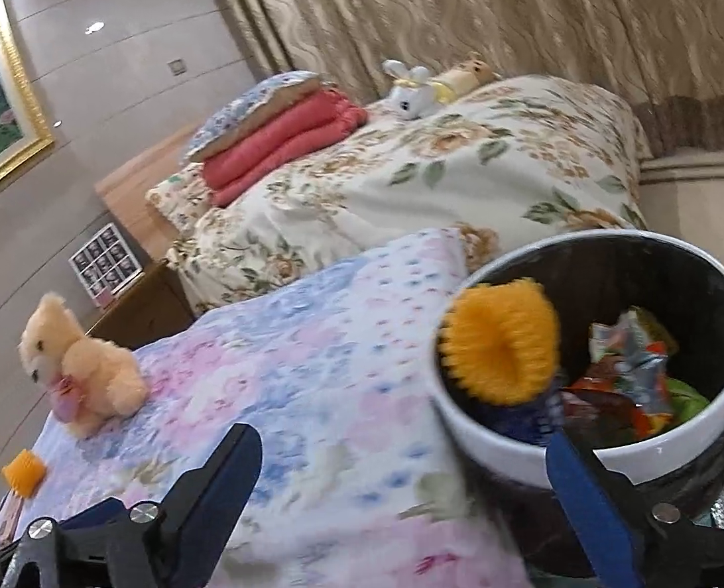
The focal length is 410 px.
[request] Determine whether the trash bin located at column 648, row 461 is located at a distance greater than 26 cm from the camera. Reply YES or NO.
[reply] NO.
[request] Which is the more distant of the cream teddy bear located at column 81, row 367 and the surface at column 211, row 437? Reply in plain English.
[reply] I think the cream teddy bear located at column 81, row 367.
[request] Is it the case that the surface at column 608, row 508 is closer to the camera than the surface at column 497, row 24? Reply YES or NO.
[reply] YES.
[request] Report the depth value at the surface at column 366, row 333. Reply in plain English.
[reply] About 36.6 cm from the camera.
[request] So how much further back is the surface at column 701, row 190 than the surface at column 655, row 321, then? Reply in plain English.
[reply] 79.8 cm behind.
